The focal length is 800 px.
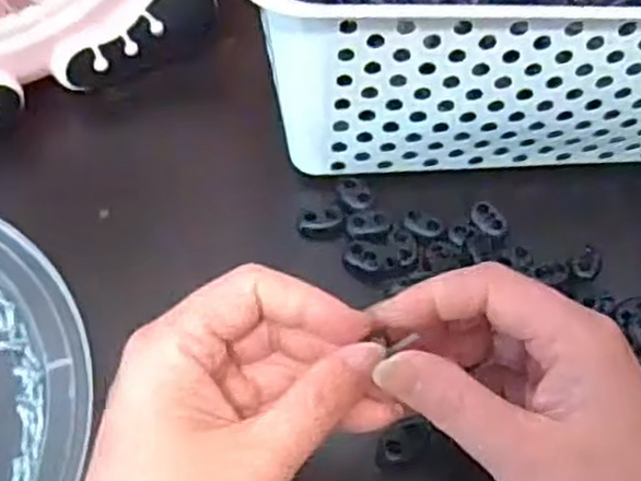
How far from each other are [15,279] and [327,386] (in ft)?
0.544

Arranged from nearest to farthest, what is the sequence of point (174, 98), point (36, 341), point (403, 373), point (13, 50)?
point (403, 373) → point (36, 341) → point (13, 50) → point (174, 98)

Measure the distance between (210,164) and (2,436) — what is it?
21.5cm

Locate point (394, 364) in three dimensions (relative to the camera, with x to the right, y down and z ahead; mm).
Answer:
(24, 39, 250)

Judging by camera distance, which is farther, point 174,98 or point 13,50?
point 174,98

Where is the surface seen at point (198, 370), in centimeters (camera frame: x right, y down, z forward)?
(-3.6, 3.9, 24.5)

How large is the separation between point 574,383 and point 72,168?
31.4 centimetres

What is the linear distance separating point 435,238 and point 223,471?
17.8 centimetres

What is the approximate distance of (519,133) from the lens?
37.3cm

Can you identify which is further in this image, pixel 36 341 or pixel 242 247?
pixel 242 247

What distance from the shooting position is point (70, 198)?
1.509 feet

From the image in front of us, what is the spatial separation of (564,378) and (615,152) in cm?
18.9

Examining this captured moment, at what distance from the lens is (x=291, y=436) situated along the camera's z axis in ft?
0.787

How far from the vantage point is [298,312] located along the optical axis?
0.852 feet

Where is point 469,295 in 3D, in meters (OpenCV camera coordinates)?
(0.049, 0.018, 0.258)

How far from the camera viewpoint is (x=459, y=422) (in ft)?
0.809

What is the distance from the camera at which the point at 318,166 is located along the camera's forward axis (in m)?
0.389

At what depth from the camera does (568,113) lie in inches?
14.22

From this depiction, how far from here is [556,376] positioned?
24.6 cm

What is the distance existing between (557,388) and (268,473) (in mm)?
92

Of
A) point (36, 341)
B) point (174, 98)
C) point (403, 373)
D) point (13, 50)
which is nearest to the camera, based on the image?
point (403, 373)

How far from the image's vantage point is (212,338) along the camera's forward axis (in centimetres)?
24.8
